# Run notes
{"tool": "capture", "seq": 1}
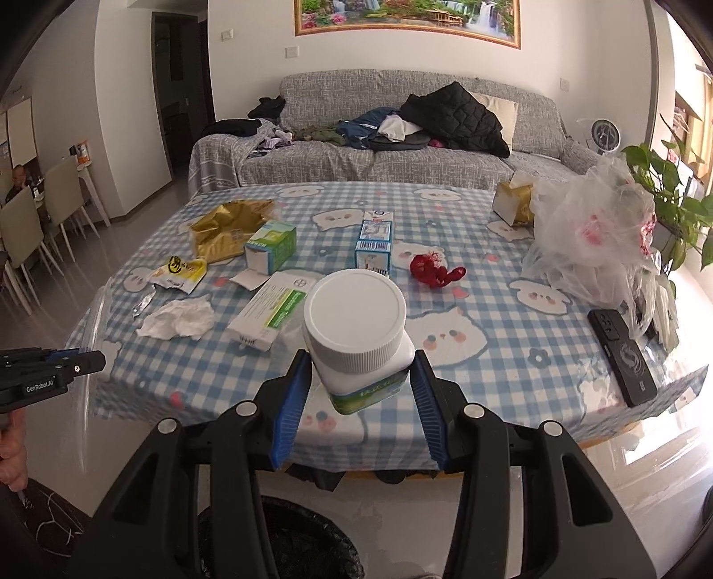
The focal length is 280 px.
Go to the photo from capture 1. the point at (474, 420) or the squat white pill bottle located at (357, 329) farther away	The squat white pill bottle located at (357, 329).
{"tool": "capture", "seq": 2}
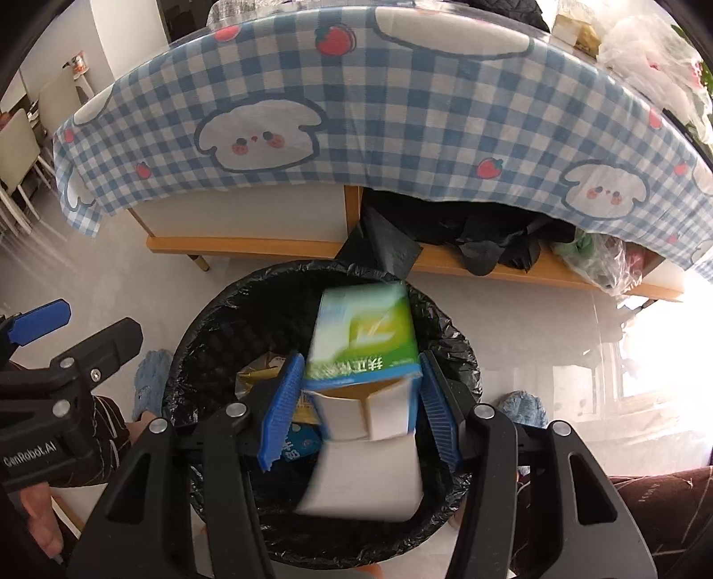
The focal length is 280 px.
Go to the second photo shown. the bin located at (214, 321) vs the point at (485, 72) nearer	The point at (485, 72).
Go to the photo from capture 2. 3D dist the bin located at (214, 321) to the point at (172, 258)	502mm.
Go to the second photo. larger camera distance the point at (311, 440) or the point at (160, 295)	The point at (160, 295).
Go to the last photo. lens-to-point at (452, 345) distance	211mm.
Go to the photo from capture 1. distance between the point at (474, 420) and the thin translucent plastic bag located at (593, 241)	414mm.
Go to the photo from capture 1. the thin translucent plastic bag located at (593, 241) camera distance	306mm.
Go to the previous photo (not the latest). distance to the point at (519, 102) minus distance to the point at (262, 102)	-245mm.
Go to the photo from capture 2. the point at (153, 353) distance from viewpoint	444mm.
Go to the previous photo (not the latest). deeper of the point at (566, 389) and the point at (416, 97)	The point at (416, 97).
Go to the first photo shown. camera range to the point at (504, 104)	1232mm.
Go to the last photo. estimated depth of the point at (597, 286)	317mm.
